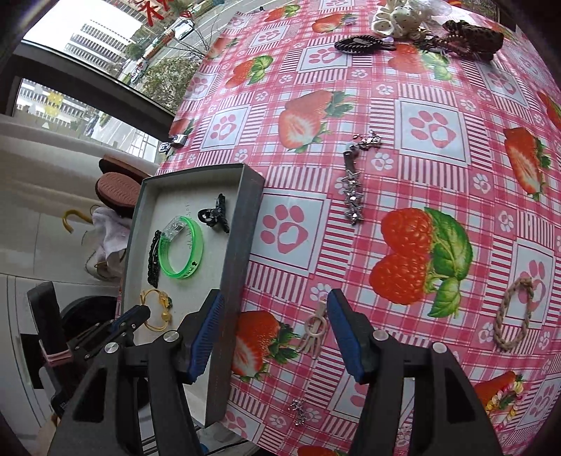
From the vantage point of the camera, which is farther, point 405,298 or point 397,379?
point 405,298

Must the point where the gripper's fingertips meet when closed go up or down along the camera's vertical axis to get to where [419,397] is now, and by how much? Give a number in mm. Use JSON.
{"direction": "down", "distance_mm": 23}

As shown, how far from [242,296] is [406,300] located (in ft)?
0.498

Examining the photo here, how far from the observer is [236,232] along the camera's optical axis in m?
0.190

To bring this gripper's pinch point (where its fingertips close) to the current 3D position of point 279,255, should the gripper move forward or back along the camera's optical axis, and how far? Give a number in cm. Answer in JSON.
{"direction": "forward", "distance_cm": 6.9}

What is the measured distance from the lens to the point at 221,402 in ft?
0.618

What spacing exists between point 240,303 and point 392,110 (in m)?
0.250

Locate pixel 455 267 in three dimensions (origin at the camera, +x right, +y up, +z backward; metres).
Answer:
(0.142, -0.022, -0.125)

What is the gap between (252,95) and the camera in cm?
25.6

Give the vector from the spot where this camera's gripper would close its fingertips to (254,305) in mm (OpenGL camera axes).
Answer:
(-21, -28, -74)

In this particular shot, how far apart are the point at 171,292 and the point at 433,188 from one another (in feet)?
1.031

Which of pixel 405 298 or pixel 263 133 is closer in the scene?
pixel 405 298

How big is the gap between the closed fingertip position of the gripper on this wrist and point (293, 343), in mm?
78

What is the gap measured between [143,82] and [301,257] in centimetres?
526.4

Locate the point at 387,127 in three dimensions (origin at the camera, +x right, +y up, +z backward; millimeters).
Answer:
(108, 106, -165)

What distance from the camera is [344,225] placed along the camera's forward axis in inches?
6.90

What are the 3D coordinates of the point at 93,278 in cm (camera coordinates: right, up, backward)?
(-66.3, -14.2, -57.5)

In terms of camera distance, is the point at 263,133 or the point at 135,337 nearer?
the point at 263,133

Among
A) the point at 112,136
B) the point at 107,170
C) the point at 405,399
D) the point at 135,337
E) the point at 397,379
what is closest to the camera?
the point at 397,379

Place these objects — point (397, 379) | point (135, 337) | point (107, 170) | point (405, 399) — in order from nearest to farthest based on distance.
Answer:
point (397, 379), point (405, 399), point (135, 337), point (107, 170)

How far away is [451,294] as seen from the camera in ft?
0.404

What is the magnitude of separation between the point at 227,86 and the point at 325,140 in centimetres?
22.5

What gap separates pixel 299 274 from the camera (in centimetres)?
18.7

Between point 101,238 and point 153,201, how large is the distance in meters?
0.398

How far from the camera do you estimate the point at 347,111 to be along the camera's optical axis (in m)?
0.186

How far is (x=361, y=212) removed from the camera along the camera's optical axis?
0.170 meters

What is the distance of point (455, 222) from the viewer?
0.129m
